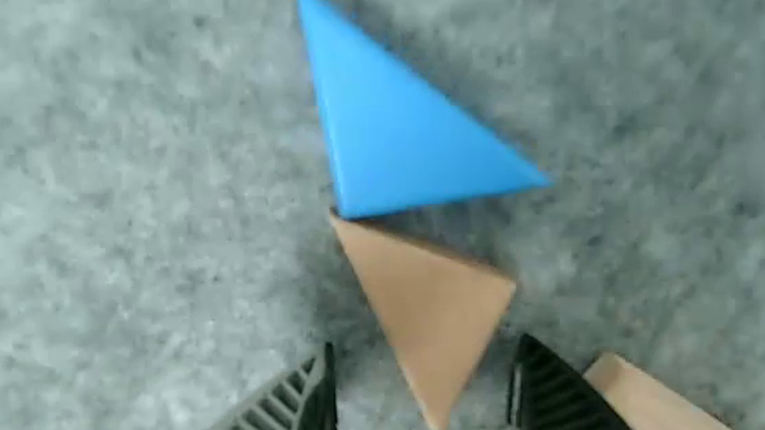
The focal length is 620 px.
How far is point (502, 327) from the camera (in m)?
0.118
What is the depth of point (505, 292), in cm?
10.5
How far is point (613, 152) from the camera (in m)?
0.108
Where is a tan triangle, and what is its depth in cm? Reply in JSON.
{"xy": [434, 308], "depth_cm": 10.6}
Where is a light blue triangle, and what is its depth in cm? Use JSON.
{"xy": [392, 137], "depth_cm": 9.5}
